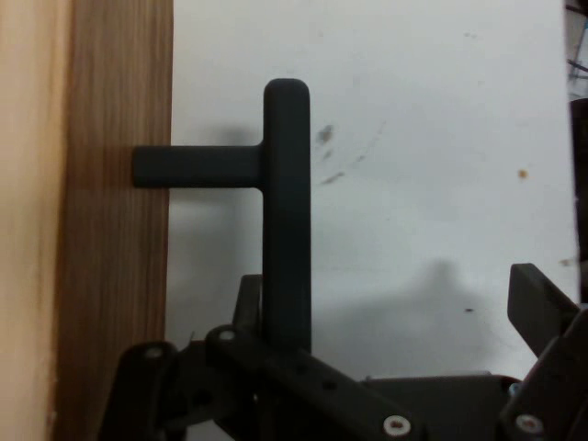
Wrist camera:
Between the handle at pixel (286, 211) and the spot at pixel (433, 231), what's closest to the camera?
the handle at pixel (286, 211)
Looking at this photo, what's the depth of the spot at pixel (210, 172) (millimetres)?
163mm
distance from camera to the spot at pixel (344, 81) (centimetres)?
24.5cm
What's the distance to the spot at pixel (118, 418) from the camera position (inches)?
4.1in
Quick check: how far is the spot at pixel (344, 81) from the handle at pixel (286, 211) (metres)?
0.116m
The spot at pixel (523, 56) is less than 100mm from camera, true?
no
